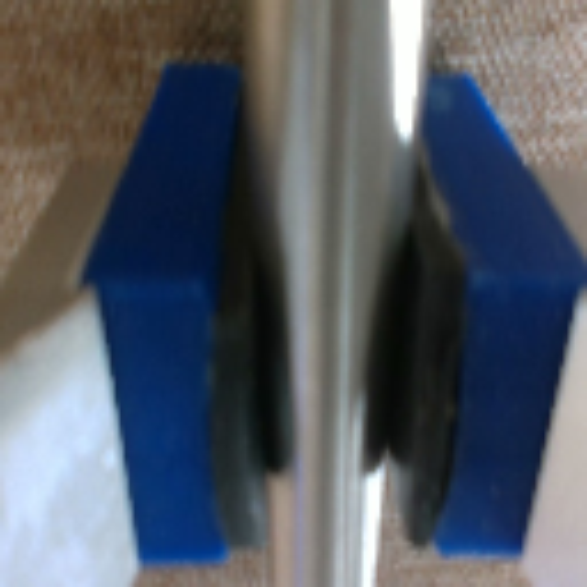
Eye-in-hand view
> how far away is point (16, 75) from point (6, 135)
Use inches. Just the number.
0.6
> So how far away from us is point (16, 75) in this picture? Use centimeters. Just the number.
17.1
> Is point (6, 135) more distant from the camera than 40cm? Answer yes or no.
no
